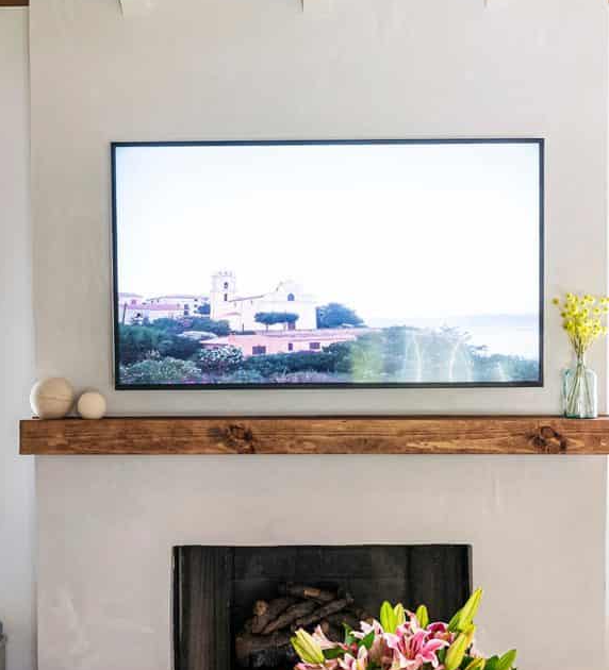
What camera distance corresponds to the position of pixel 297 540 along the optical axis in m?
3.51

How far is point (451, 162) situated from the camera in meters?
3.53

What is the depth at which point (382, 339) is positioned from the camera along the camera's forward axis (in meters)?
3.51

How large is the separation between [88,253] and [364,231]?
915mm

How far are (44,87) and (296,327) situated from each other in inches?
44.9

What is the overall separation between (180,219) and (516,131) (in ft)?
3.75

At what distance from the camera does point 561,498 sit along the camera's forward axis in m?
3.49

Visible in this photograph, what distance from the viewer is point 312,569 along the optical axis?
3.79 m

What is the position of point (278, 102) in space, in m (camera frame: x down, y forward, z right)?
(-0.76, 3.57, -0.09)

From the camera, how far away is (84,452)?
3.41m

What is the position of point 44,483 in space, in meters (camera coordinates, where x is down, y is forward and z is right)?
(0.49, 3.53, -0.86)

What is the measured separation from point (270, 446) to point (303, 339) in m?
0.38

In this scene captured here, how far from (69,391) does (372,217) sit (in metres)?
1.14

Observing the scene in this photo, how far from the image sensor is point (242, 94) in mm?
3569

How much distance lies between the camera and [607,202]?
362 centimetres

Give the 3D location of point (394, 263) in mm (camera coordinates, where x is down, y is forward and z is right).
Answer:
(-234, 3527, 295)

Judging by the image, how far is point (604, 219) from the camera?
3540 millimetres

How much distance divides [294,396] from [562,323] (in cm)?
91
